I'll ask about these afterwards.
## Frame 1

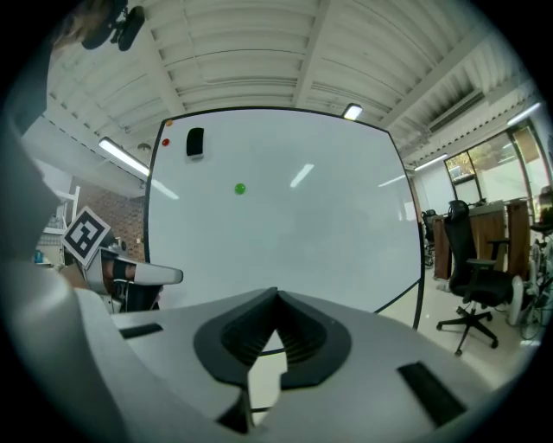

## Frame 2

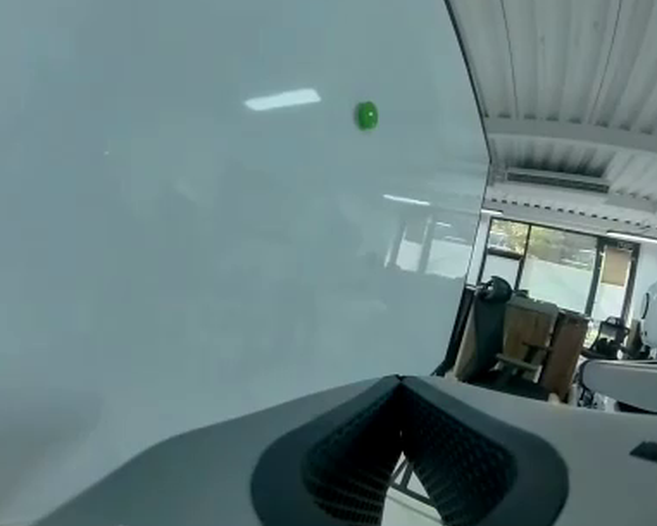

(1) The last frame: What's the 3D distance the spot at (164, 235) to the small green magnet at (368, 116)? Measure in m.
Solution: Around 0.233 m
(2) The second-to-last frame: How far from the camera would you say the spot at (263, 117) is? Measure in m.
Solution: Around 0.431 m
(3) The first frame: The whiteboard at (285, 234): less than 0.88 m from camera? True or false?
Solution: True
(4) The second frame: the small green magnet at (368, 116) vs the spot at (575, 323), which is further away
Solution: The spot at (575, 323)
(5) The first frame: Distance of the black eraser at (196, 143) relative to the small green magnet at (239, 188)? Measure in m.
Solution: Around 0.212 m
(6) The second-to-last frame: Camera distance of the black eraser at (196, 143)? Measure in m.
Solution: Around 0.343 m
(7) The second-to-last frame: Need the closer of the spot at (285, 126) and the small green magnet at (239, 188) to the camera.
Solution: The small green magnet at (239, 188)
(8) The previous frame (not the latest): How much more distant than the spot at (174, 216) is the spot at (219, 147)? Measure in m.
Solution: Around 0.052 m
